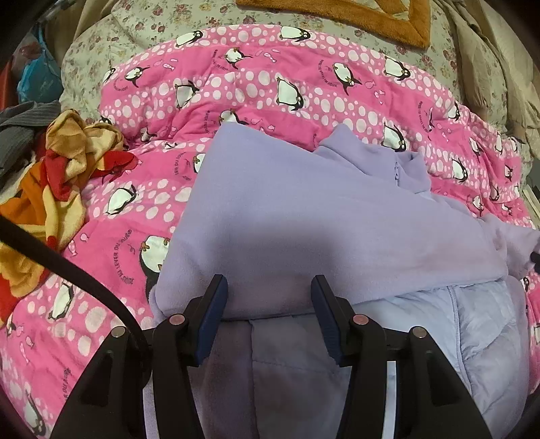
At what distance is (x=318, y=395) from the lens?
3.01 inches

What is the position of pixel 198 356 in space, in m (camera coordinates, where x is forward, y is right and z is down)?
(0.061, -0.026, 0.047)

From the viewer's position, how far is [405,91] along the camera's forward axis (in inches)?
9.37

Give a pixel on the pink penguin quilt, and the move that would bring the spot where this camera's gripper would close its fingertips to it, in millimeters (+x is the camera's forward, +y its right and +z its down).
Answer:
(270, 88), offset (126, 0, -238)

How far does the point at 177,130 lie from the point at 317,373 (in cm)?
35.0

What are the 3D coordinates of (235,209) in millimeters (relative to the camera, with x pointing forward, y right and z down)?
(151, -26, -13)

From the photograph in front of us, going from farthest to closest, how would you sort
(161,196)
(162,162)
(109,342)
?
(162,162), (161,196), (109,342)

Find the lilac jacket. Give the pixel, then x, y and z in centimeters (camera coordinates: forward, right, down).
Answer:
(323, 216), at (15.1, 4.0, -0.8)

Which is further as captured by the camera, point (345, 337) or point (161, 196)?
point (161, 196)

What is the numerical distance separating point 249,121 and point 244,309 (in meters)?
0.264

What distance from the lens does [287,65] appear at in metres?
0.247

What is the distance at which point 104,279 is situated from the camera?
0.399ft

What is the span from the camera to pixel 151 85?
23.7cm

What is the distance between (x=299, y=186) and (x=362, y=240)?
0.067 m

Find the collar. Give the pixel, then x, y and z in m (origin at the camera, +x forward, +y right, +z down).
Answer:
[381, 158], at (0.244, 0.153, -0.093)

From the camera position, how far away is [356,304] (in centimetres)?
11.5

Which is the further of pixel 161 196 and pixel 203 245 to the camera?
pixel 161 196

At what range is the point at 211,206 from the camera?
15.0cm

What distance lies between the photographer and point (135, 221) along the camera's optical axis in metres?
0.161

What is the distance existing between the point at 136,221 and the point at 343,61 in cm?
36.8
